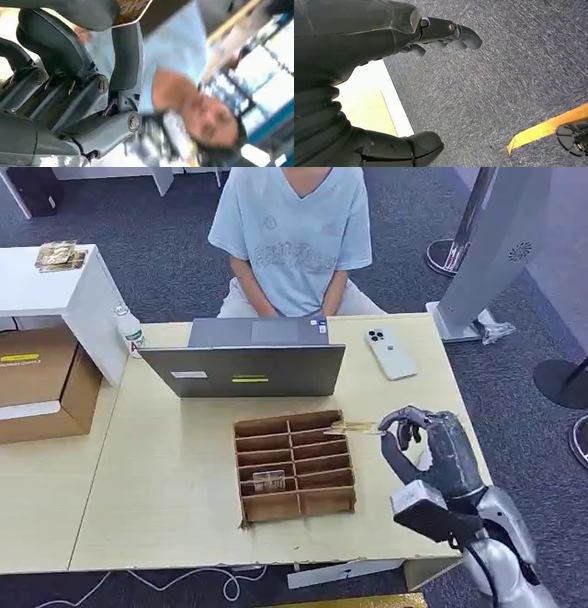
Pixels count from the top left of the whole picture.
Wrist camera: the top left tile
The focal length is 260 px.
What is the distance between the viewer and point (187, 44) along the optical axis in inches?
36.64

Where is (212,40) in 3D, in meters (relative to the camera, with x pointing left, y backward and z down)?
(-0.699, -2.890, -0.472)

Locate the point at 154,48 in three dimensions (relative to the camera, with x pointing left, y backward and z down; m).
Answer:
(-0.022, -0.937, -0.127)

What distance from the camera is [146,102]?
3.149 feet

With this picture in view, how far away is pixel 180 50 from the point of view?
93.0cm

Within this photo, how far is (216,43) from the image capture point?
306.7cm

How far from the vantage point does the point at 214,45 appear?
307.2cm

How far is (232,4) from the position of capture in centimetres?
283.4

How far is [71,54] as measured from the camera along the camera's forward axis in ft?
0.47

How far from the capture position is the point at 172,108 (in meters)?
0.92

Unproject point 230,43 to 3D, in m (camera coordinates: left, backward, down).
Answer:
(-0.936, -3.050, -0.454)

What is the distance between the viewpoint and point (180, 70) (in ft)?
3.05
